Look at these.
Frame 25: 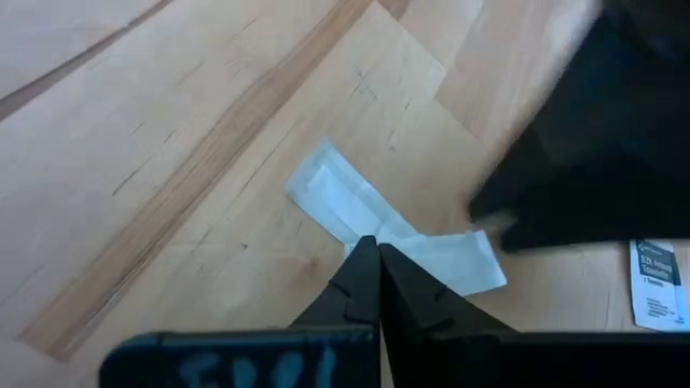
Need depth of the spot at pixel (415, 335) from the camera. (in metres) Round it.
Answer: 0.07 m
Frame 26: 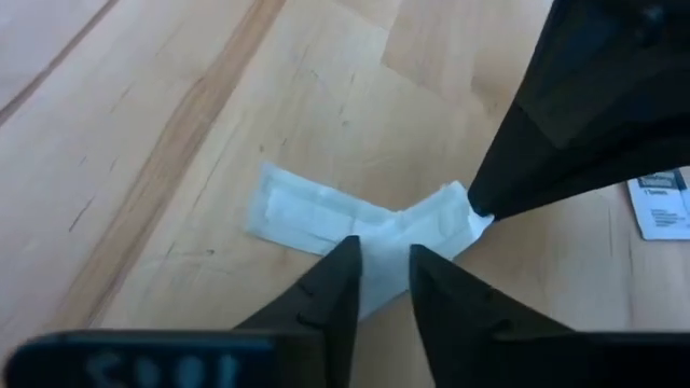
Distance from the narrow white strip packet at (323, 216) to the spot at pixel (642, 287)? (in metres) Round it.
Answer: 0.14 m
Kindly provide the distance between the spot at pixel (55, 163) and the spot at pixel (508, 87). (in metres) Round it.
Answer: 0.16 m
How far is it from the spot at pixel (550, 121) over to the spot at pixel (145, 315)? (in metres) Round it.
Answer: 0.12 m
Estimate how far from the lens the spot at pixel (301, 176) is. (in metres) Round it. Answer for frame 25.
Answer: 0.14 m
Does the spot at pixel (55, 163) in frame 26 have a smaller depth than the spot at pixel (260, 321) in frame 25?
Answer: yes
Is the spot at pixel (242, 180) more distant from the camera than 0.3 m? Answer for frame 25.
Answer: no
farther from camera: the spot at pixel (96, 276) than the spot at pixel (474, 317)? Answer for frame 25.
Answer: yes
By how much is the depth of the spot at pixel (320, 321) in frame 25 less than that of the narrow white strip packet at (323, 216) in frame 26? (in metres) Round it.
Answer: 0.04 m
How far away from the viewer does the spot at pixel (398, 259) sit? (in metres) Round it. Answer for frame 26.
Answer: 0.10 m
